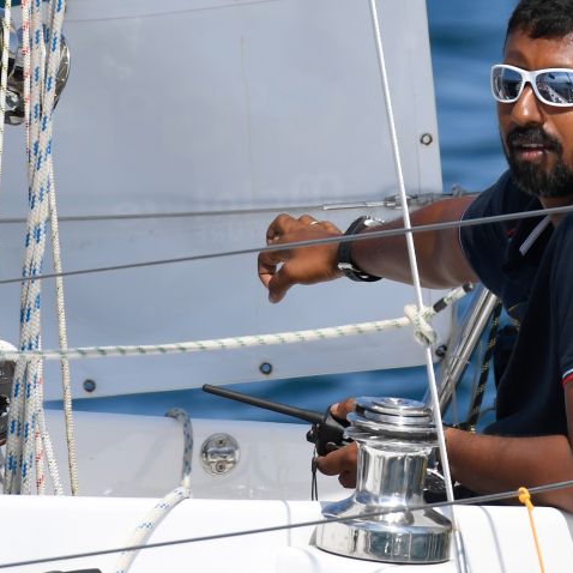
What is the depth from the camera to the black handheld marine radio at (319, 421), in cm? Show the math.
Edges: (207, 384), (330, 452)
Actual span across the line of sight: about 13.4 cm
Span in the image = sqrt((330 - 207)^2 + (452 - 384)^2) = 141 px
Focal length: about 9180 px
Distance = focal length * actual span / span in the image = 9180 * 13.4 / 141 = 872.4 cm
